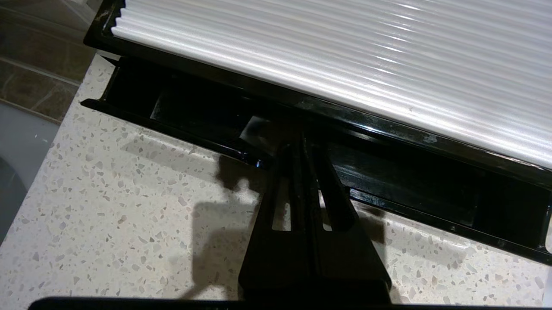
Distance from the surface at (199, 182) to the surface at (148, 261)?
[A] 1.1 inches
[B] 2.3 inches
[B] 2.3 inches
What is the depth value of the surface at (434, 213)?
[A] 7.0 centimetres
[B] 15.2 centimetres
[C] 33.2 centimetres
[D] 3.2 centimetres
[B] 15.2 centimetres
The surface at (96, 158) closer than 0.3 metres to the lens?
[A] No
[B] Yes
[B] Yes
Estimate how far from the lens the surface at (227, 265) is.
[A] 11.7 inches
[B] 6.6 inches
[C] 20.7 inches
[B] 6.6 inches
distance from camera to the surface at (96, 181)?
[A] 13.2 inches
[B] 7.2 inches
[B] 7.2 inches
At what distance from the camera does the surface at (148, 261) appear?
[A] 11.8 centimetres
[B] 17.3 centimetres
[B] 17.3 centimetres
